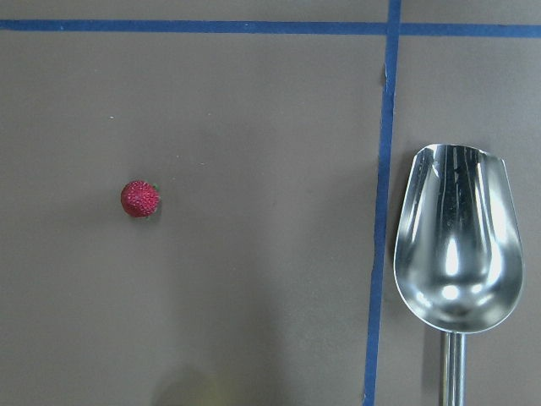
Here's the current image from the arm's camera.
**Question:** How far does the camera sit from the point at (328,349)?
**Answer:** 35.0 centimetres

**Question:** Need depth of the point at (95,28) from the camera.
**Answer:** 34.2 centimetres

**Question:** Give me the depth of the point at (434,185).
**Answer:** 32.4 centimetres

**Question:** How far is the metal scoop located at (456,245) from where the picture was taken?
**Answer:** 32.2 centimetres

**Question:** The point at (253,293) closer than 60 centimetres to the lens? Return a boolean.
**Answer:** true

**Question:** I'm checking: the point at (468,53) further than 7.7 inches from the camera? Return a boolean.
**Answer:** true

